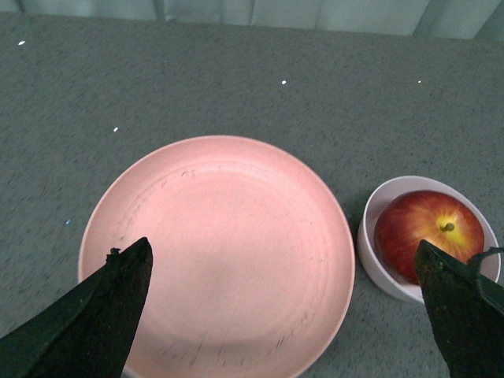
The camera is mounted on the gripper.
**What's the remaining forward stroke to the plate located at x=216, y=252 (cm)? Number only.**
13.6

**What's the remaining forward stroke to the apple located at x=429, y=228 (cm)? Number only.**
11.1

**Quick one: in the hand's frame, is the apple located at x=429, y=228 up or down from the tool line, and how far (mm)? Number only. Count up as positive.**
-73

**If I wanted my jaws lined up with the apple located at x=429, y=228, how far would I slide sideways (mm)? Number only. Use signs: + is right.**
124

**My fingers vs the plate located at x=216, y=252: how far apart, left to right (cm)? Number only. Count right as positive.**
-4.0

